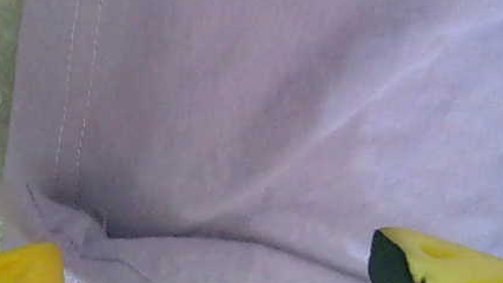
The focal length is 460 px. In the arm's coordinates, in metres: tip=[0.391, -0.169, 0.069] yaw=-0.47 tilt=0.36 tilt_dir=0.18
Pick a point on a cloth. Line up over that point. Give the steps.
Cloth: at (306, 31)
Going straight down, the gripper lands at: (164, 154)
Offset right in the image: about 0.048 m
Offset up in the image: about 0.037 m
Image right, in the arm's axes = (cos(yaw), sin(yaw)) = (cos(-0.47), sin(-0.47)) = (0.892, -0.453)
Image up, in the arm's axes = (-sin(yaw), cos(yaw)) = (0.453, 0.892)
Move = offset right * image right + offset up * image up = 0.048 * (0.892, -0.453) + 0.037 * (0.453, 0.892) = (0.060, 0.011) m
Target = tip + move = (0.391, -0.169) + (0.060, 0.011) = (0.451, -0.158) m
Length of the move = sqrt(0.060^2 + 0.011^2) = 0.061 m
Already lined up (within 0.02 m)? 0.061 >= 0.02, so no
